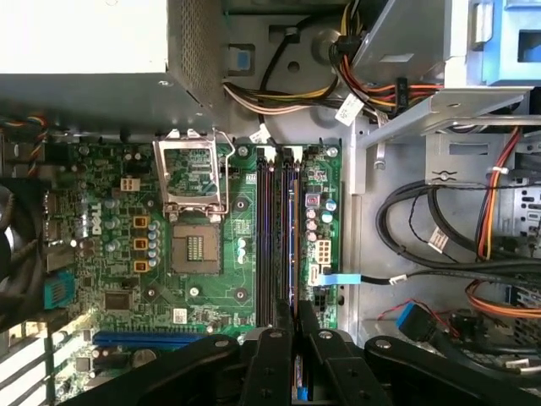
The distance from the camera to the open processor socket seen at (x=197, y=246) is 27.7 cm.
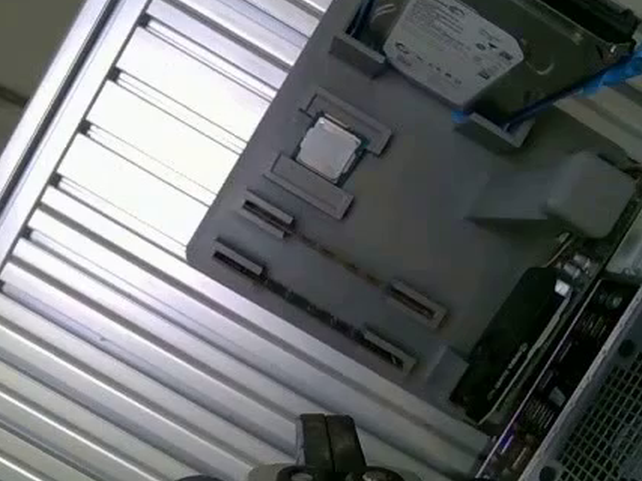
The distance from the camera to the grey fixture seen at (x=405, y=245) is 38.3 cm.
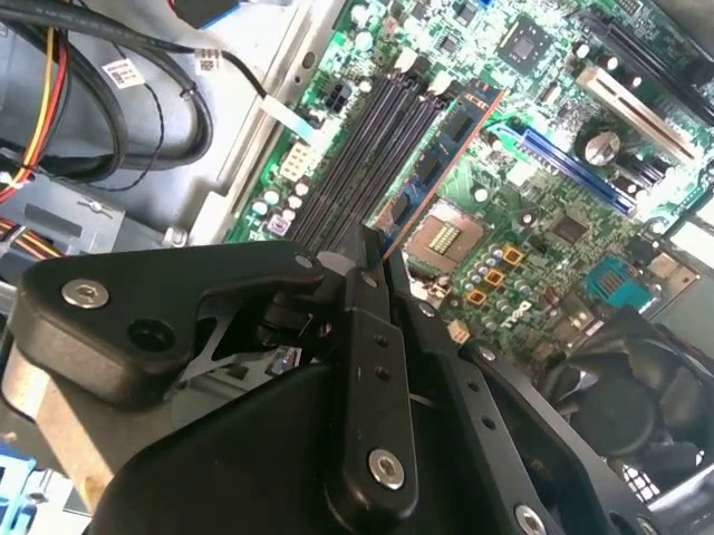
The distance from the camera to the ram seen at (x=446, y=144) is 14.1 cm.
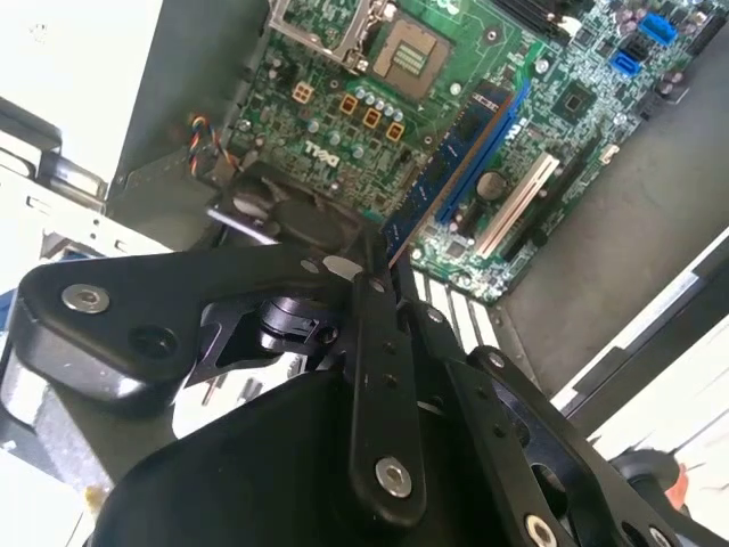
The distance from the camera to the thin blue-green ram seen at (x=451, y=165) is 13.9 cm.
